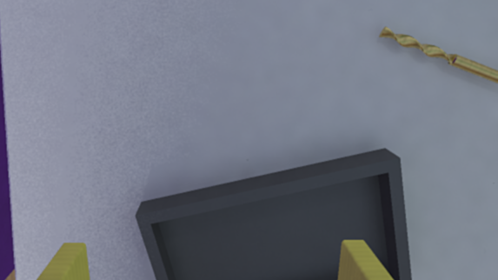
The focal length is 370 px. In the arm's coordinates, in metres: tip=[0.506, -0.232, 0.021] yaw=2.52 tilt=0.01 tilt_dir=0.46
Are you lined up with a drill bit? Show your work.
Drill bit: at (442, 54)
Spot straight below the gripper: (214, 176)
Error right in the picture ≈ 0.127 m
Error up in the picture ≈ 0.074 m
Picture right, in the arm's axes = (cos(yaw), sin(yaw)) = (cos(2.52), sin(2.52)) = (-0.813, 0.582)
Picture up, in the arm's axes = (-sin(yaw), cos(yaw)) = (-0.582, -0.813)
Move = error right × picture right + error up × picture up = 0.127 × (-0.813, 0.582) + 0.074 × (-0.582, -0.813) = (-0.146, 0.014) m
Target = tip + move = (0.506, -0.232) + (-0.146, 0.014) = (0.360, -0.218) m
Length of the move = √((-0.146)² + 0.014²) = 0.147 m
Lined up (within 0.02 m)? 0.147 ≥ 0.02, so no
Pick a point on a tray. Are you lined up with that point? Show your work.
Tray: at (273, 241)
Spot straight below the gripper: (214, 176)
Error right in the picture ≈ 0.037 m
Error up in the picture ≈ -0.045 m
Picture right, in the arm's axes = (cos(yaw), sin(yaw)) = (cos(2.52), sin(2.52)) = (-0.813, 0.582)
Picture up, in the arm's axes = (-sin(yaw), cos(yaw)) = (-0.582, -0.813)
Move = error right × picture right + error up × picture up = 0.037 × (-0.813, 0.582) + (-0.045) × (-0.582, -0.813) = (-0.004, 0.058) m
Target = tip + move = (0.506, -0.232) + (-0.004, 0.058) = (0.502, -0.174) m
Length of the move = √((-0.004)² + 0.058²) = 0.058 m
Lined up (within 0.02 m)? 0.058 ≥ 0.02, so no
